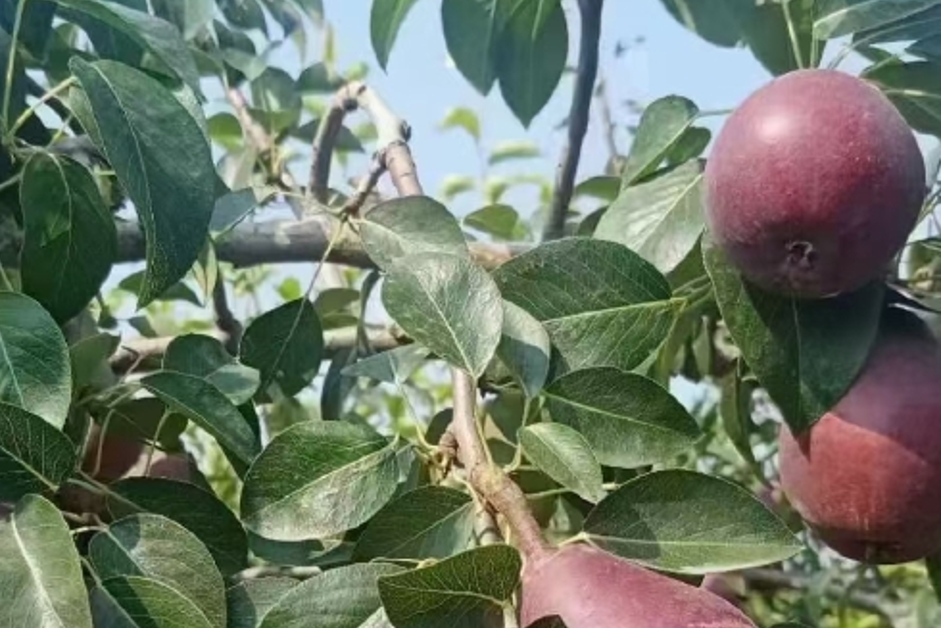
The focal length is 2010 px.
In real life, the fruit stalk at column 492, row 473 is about 6.4 centimeters long.
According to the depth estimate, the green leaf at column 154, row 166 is 67.5 centimeters from the camera.
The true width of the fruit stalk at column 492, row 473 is 1.1 centimeters.
